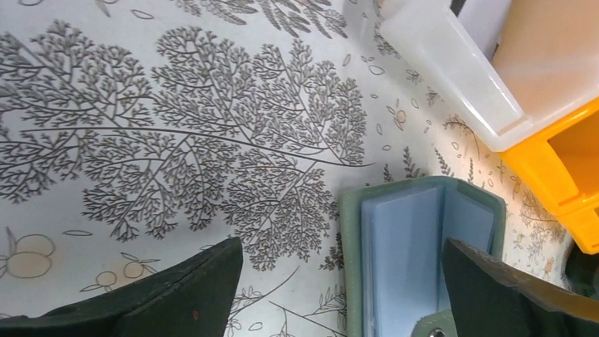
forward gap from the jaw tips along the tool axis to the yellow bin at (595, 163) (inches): 5.3
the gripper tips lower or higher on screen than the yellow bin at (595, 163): lower
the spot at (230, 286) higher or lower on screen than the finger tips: lower
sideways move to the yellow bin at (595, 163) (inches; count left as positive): -8.2
